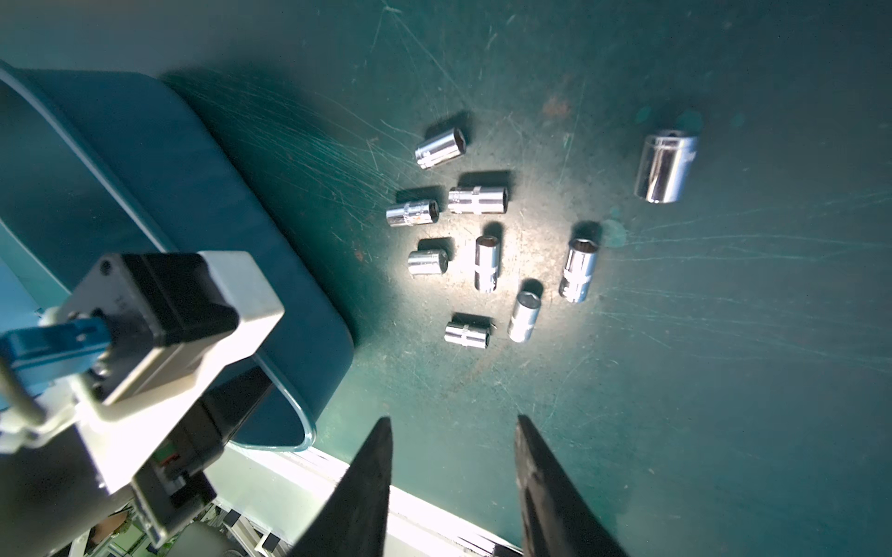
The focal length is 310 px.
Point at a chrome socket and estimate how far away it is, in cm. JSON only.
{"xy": [583, 248], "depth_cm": 13.3}
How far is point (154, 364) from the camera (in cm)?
9.8
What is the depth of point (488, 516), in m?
0.29
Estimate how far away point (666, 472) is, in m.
0.19
